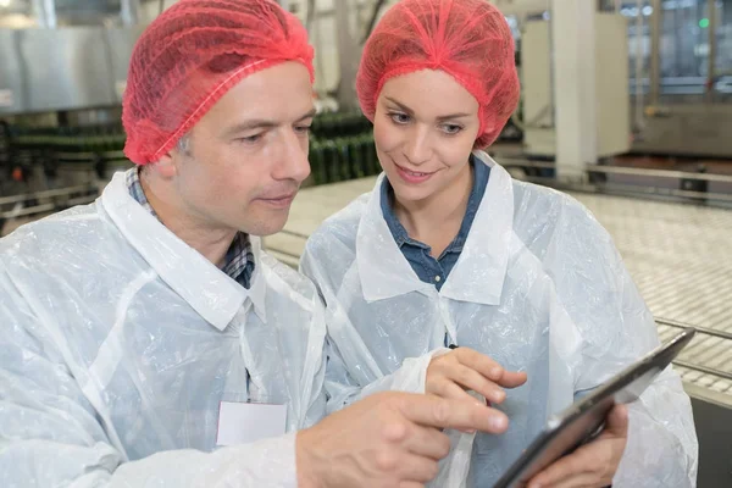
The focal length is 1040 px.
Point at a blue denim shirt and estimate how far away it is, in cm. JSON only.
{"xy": [422, 249], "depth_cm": 141.9}
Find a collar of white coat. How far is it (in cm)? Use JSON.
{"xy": [183, 261], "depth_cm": 123.1}
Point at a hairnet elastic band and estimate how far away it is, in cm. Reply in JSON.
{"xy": [201, 107], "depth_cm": 117.4}
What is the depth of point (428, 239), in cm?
144.4
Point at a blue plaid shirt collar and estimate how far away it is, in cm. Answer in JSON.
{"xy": [234, 251], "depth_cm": 132.8}
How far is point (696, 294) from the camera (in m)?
1.64
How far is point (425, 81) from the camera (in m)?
1.33
